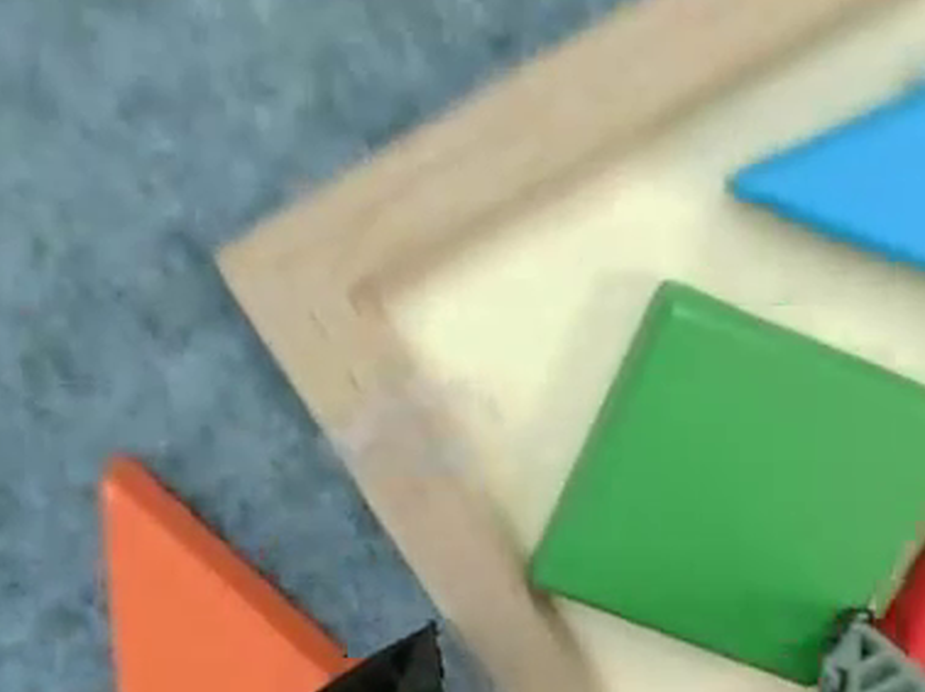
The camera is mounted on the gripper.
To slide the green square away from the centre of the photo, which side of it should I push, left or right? left
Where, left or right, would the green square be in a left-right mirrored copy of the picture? left
